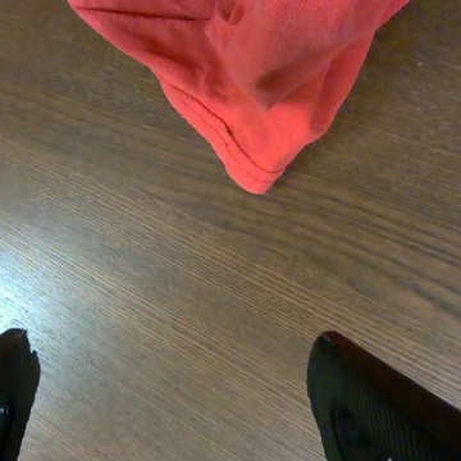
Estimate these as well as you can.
Sideways move to line up with the orange-red cloth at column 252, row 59, please.
33 millimeters to the right.

I'd like the distance from the camera to the orange-red cloth.
169 millimeters.

How big a vertical shift, in the tool frame, aims the gripper at the orange-red cloth?
64 millimeters up.

